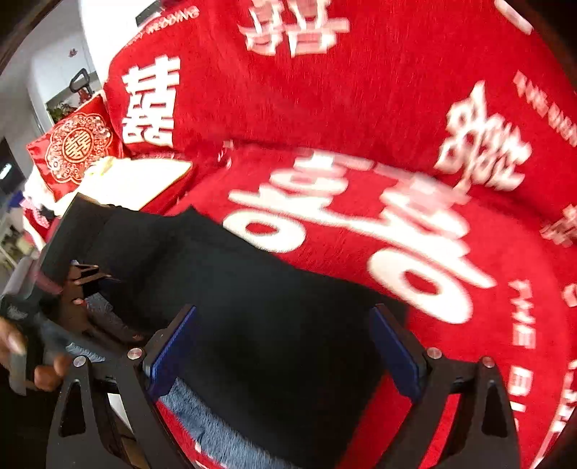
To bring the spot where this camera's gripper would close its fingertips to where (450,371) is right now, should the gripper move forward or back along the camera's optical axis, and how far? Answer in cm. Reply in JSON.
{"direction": "back", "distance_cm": 7.3}

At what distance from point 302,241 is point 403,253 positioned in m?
0.122

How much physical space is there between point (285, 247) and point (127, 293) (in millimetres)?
194

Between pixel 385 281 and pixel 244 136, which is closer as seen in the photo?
pixel 385 281

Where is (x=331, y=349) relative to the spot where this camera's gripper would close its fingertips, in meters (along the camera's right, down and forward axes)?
(0.037, 0.044, 0.028)

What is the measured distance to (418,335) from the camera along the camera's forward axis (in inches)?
6.43

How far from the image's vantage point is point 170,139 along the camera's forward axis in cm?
53.3

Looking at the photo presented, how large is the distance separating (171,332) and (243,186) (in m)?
0.330

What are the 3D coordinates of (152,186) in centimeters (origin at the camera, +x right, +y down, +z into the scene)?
(-31.8, -14.7, 46.0)

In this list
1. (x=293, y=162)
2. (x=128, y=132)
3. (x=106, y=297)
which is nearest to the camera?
(x=106, y=297)

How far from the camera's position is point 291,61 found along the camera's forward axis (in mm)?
315

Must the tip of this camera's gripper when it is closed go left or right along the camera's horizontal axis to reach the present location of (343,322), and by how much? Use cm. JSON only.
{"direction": "right", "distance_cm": 4.9}

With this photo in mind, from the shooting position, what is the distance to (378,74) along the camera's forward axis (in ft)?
0.863

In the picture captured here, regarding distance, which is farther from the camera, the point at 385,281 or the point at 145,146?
the point at 145,146

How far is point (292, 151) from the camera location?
0.432 meters

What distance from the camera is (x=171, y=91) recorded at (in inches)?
18.28

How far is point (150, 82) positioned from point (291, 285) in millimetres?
766

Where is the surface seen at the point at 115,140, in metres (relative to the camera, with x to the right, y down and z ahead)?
(-0.671, -0.423, 0.622)

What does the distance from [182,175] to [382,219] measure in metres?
0.453

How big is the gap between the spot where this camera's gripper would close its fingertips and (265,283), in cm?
7.7

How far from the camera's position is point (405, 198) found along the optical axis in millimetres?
307

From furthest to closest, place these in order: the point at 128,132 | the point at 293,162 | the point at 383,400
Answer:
the point at 128,132 > the point at 293,162 > the point at 383,400

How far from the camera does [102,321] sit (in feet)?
0.393

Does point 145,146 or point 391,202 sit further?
point 145,146

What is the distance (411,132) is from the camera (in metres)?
0.290

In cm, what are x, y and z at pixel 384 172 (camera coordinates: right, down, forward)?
(19.3, -14.1, 37.3)

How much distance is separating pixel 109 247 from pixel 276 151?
368 millimetres
